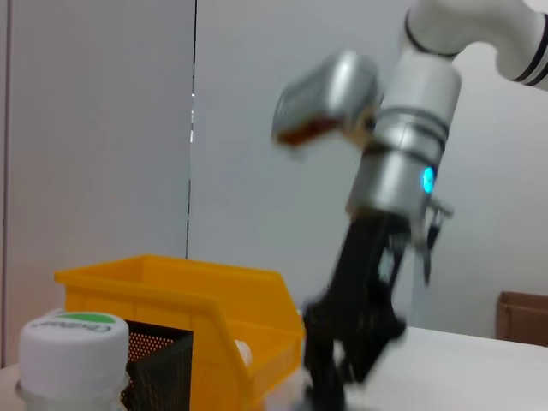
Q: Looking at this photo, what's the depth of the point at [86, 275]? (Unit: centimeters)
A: 53.9 cm
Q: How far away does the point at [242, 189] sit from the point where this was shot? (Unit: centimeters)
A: 91.6 cm
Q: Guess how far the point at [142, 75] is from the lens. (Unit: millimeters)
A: 787 mm
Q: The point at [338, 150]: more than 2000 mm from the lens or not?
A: no
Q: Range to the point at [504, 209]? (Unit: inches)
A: 60.5 in
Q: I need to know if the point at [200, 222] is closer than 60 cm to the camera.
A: no
